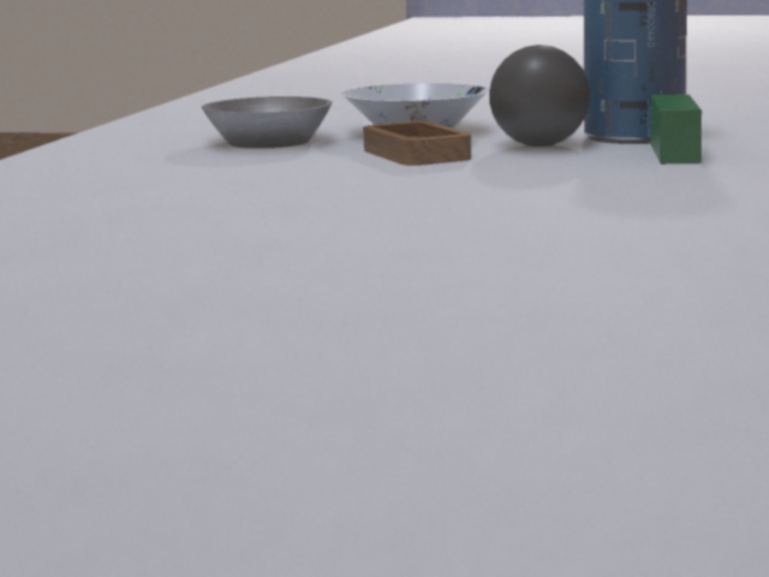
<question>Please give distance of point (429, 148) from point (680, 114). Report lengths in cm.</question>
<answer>around 16.7 centimetres</answer>
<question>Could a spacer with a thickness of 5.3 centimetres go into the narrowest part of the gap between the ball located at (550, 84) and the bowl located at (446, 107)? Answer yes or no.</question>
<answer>no</answer>
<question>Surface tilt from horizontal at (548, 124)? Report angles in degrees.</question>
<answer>around 63°</answer>
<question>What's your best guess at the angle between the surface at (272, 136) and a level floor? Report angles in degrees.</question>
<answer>around 54°</answer>
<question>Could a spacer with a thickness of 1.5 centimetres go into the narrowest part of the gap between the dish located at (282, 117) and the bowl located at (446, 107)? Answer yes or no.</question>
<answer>no</answer>
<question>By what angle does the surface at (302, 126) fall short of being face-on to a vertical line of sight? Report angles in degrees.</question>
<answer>around 55°</answer>
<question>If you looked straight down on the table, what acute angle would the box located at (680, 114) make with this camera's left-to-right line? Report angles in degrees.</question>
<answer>around 85°</answer>
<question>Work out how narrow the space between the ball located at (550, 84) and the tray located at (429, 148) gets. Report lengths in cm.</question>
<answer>around 3.1 centimetres</answer>
